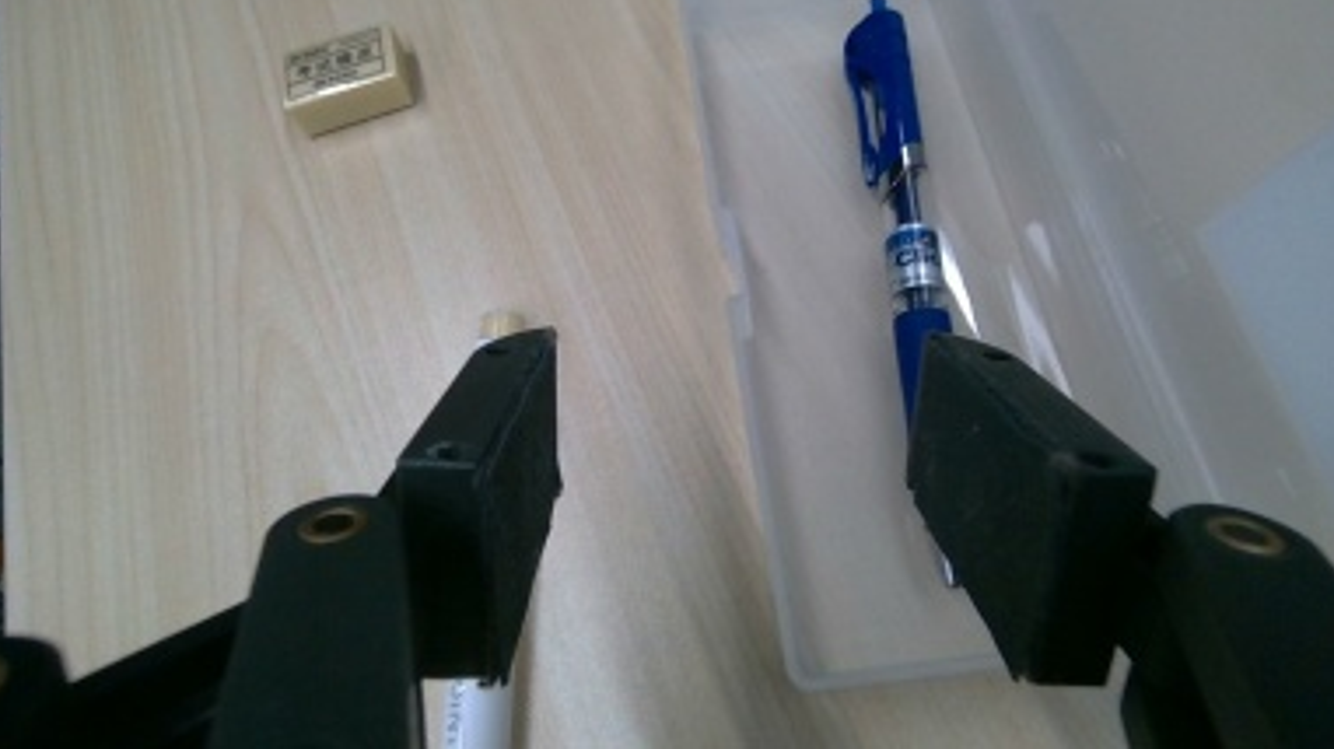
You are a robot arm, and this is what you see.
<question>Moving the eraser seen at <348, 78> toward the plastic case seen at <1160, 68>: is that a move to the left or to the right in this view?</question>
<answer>right</answer>
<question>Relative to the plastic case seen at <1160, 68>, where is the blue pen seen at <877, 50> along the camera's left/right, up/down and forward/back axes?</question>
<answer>7.2 centimetres left, 0.3 centimetres up, 0.2 centimetres back</answer>
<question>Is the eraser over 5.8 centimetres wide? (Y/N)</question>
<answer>N</answer>
